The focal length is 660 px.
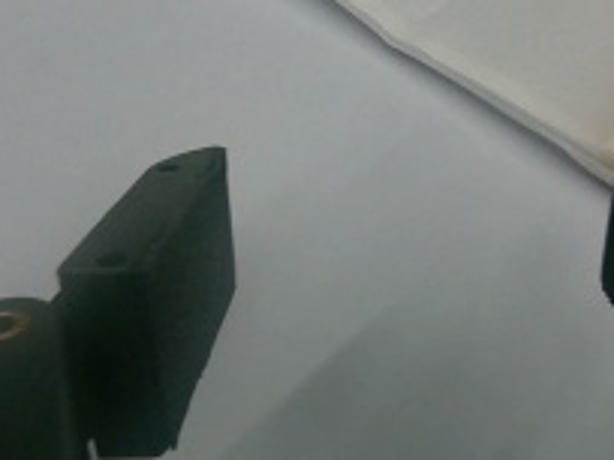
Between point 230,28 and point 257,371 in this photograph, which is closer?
point 257,371

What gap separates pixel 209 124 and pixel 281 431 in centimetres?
8.0

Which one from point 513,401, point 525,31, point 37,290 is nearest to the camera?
point 513,401

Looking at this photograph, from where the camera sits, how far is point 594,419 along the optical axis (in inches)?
4.52

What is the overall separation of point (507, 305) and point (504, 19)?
8.5 cm

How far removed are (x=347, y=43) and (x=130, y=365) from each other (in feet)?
0.405

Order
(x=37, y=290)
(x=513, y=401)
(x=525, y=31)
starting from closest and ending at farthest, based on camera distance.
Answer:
(x=513, y=401), (x=37, y=290), (x=525, y=31)

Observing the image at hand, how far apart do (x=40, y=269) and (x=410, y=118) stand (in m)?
0.090

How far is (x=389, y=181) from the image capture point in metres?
0.150

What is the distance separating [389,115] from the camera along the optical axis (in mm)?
161

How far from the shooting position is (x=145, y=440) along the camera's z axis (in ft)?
0.266

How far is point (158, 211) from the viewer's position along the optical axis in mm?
87

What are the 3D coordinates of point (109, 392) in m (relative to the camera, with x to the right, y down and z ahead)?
(-0.023, 0.019, 0.079)

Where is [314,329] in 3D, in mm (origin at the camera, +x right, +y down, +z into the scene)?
(2, 20, 131)

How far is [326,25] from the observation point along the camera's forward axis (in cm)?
18.2

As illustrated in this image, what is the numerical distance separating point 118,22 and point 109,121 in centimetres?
3.9

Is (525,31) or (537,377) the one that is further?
(525,31)

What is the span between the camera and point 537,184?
0.475 ft

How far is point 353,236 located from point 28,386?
0.282ft

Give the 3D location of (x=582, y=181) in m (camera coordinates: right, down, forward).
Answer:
(0.063, -0.011, 0.144)

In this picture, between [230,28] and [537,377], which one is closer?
[537,377]

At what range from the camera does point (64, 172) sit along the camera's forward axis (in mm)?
161

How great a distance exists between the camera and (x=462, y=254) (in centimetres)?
13.7
